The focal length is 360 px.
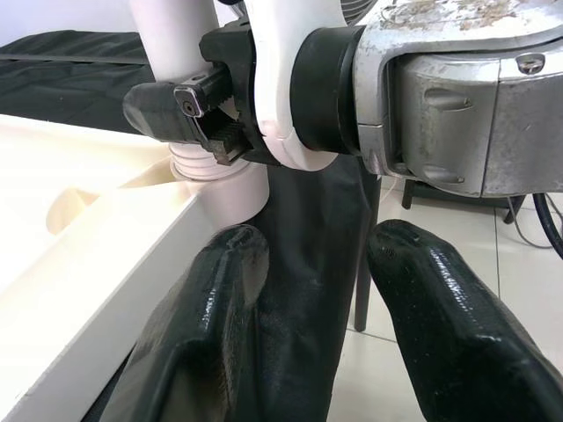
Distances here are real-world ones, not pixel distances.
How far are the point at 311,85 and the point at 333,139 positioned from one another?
0.72 inches

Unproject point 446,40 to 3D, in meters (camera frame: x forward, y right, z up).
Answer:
(0.085, 0.039, 0.040)

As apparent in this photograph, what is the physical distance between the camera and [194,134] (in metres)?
0.140

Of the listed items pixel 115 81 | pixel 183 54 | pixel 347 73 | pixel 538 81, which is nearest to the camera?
pixel 538 81

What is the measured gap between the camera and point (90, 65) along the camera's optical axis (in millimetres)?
438

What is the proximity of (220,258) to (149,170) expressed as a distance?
6.60 inches

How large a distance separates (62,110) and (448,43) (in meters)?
0.379

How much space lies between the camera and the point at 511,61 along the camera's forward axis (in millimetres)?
80

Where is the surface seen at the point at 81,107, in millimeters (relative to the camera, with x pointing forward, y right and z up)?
(354, -200, 99)

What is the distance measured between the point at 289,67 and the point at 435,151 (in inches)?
2.02

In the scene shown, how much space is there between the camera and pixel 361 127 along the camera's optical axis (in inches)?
4.27

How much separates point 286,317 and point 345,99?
0.379 feet

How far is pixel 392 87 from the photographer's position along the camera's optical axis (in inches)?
3.97

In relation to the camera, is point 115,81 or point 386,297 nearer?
point 386,297

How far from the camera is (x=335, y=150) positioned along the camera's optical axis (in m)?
0.123

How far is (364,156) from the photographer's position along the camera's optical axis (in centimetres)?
11.6

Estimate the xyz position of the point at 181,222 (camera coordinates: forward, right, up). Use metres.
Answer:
(0.186, -0.052, -0.008)

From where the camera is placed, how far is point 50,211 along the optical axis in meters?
0.225

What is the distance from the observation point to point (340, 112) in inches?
4.29

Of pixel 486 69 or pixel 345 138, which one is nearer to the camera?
pixel 486 69

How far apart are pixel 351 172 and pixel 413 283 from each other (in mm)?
177

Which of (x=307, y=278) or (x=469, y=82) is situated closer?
(x=469, y=82)

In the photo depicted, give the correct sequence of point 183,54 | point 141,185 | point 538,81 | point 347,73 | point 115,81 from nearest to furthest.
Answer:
1. point 538,81
2. point 347,73
3. point 183,54
4. point 141,185
5. point 115,81
